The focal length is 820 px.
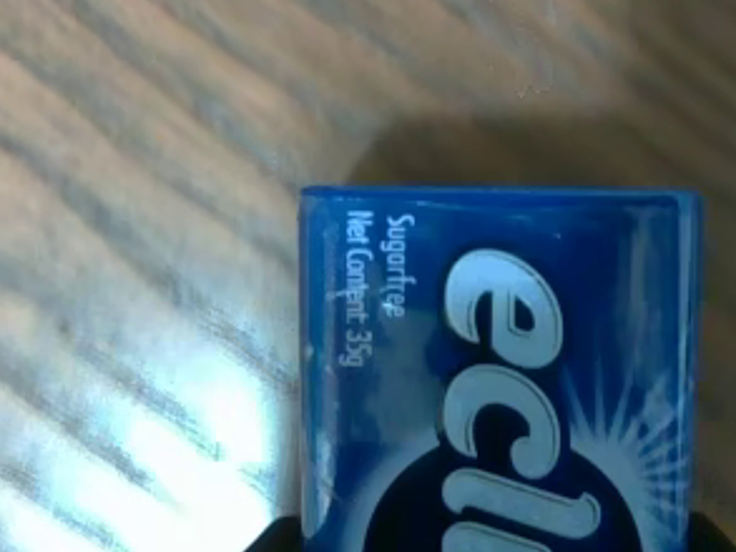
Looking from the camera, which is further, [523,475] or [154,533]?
[154,533]

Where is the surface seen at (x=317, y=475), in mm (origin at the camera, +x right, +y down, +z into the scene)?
(-4, 19, 79)

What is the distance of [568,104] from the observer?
0.095 meters

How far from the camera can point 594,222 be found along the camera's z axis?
7.4cm

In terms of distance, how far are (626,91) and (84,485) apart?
8.2 centimetres

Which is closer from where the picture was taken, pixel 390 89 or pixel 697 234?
pixel 697 234

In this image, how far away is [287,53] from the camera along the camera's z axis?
0.325 feet

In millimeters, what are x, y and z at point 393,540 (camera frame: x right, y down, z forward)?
(3, 25, 77)

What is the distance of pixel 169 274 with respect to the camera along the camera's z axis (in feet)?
0.338

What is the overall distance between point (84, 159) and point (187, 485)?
4.2 centimetres

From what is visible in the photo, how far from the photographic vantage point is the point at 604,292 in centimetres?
7.4

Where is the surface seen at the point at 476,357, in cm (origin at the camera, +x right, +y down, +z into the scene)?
(1.0, 0.8, 7.5)

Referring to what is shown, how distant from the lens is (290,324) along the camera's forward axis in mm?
101

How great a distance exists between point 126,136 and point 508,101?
0.151 ft

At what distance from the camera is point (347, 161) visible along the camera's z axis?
9.9cm

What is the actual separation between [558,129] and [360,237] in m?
0.033

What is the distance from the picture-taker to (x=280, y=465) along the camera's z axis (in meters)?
0.103

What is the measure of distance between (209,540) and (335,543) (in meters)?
0.033

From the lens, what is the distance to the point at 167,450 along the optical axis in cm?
10.5

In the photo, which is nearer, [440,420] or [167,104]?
[440,420]
